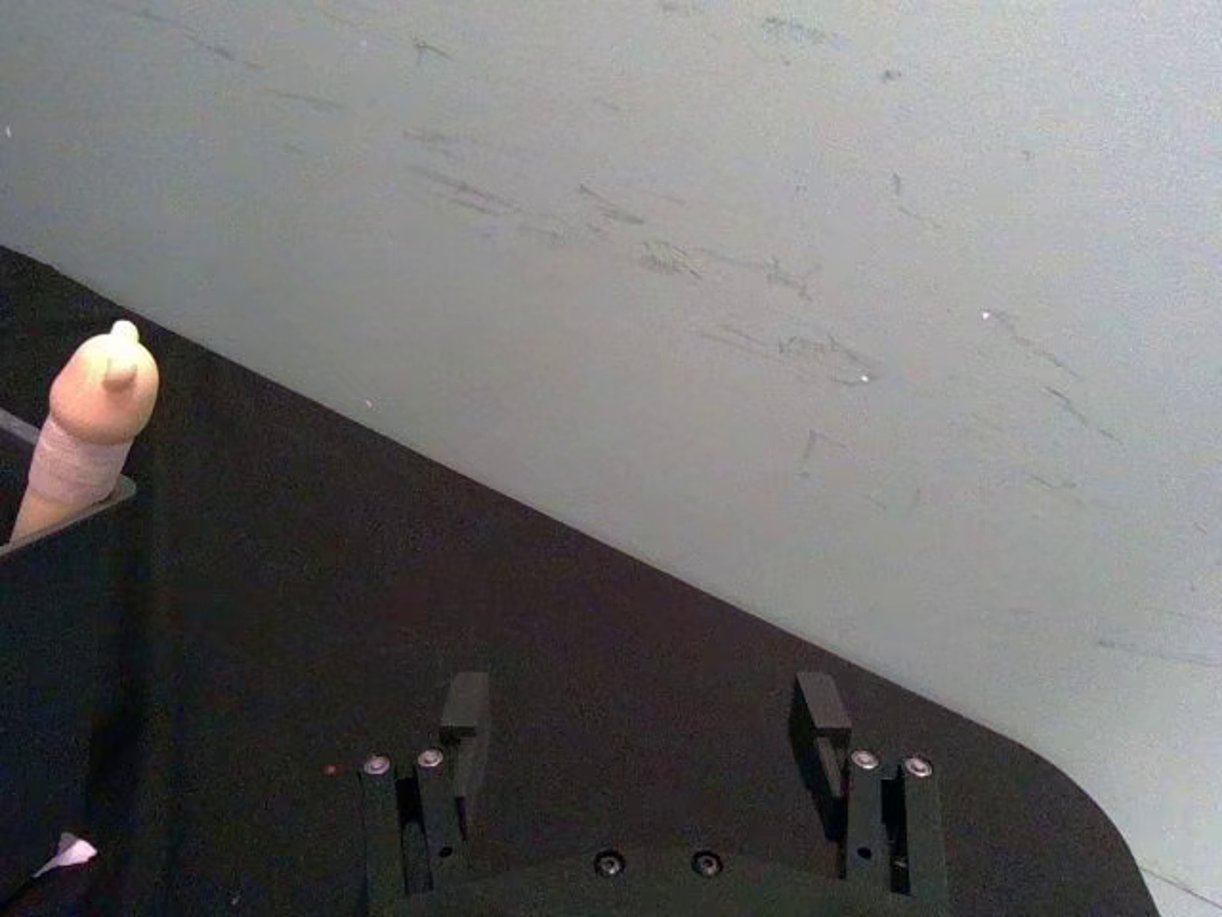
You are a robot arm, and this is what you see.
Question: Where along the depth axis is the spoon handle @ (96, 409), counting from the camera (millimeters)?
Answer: Approximately 142 millimeters.

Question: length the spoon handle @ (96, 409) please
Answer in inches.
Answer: Approximately 1.9 inches.

